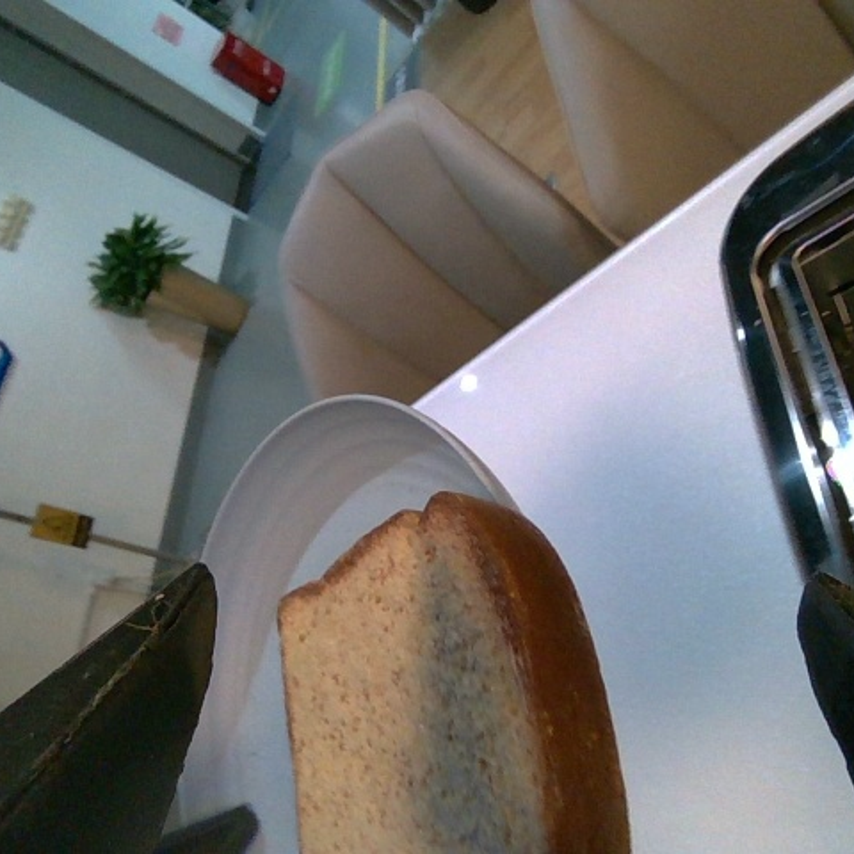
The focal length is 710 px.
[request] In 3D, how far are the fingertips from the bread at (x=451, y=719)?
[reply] 5 centimeters
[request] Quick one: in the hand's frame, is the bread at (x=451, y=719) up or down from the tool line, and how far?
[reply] 5 centimeters down
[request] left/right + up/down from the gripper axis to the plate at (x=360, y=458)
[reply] 4 centimeters left, 5 centimeters down
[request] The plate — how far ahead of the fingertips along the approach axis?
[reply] 12 centimeters
